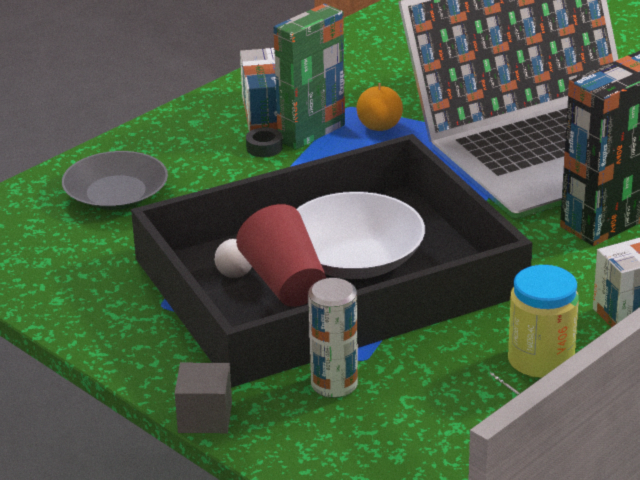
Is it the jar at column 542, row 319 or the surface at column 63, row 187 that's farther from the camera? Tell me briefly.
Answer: The farther one is the surface at column 63, row 187.
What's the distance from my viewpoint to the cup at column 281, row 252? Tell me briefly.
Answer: It's about 2.09 m away.
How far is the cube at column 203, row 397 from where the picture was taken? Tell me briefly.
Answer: The depth is 1.94 m.
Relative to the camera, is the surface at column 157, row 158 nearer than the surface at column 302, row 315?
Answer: no
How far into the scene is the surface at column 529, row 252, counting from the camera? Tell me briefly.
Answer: 2.14 m from the camera.
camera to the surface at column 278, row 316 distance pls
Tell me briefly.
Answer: 2.02 m from the camera.
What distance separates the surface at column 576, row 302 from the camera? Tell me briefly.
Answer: I'd say 2.00 m.
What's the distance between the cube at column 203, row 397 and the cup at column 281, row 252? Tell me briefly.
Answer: It comes to 0.23 m.
